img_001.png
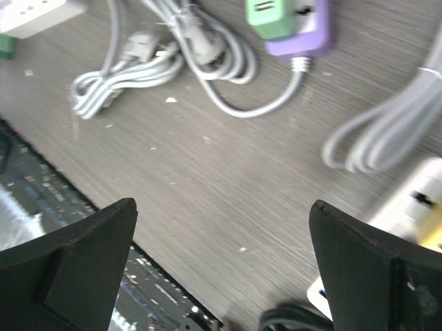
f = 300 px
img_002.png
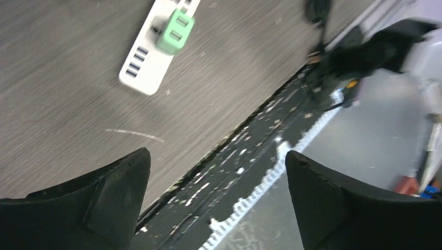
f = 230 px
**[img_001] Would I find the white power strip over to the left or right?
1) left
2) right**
1)

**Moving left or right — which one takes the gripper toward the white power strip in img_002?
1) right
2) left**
2)

